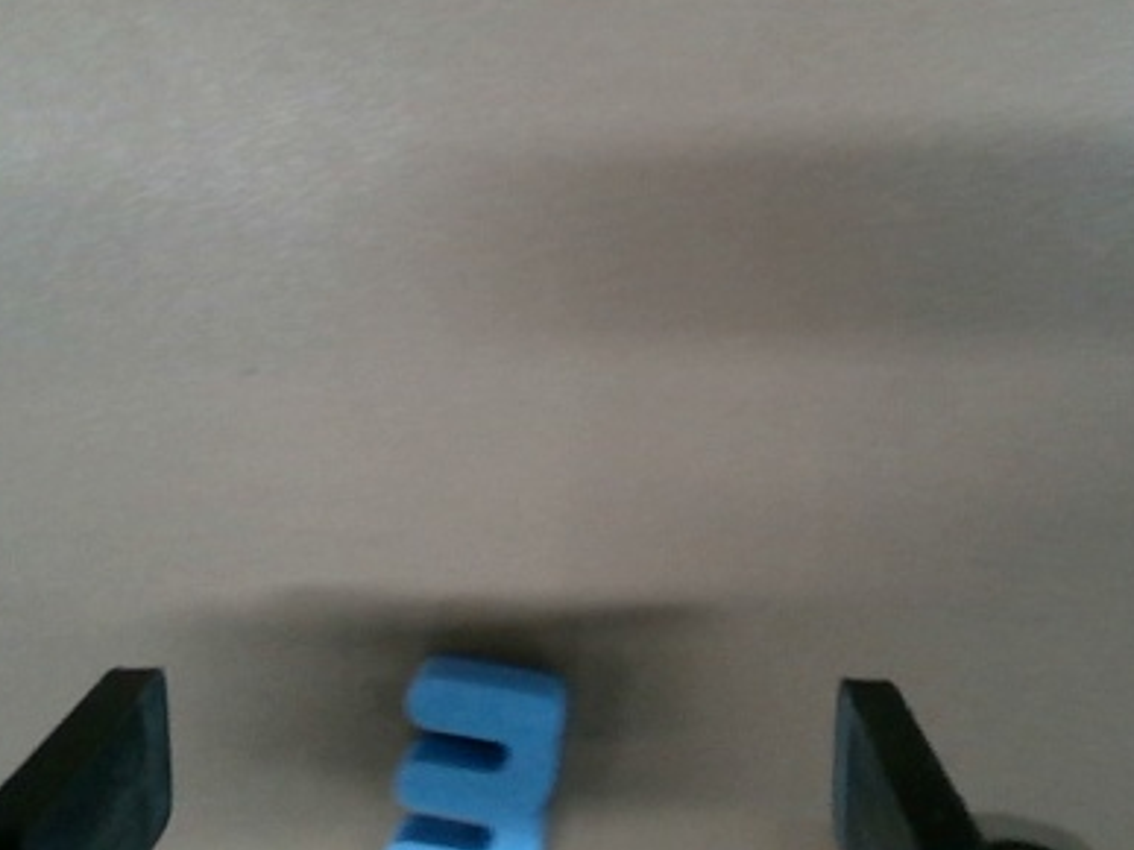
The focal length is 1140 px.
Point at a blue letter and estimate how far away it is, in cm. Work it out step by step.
Position in the image: (479, 778)
Opposite edges: (400, 770), (551, 792)
Span in the image = √((551 − 400)² + (792 − 770)²) = 153 px
True span ≈ 2.4 cm
Distance = focal length × true span ÷ span in the image = 1140 × 2.4 ÷ 153 = 17.9 cm
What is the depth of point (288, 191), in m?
0.17
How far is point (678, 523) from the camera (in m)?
0.18
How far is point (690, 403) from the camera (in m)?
0.18
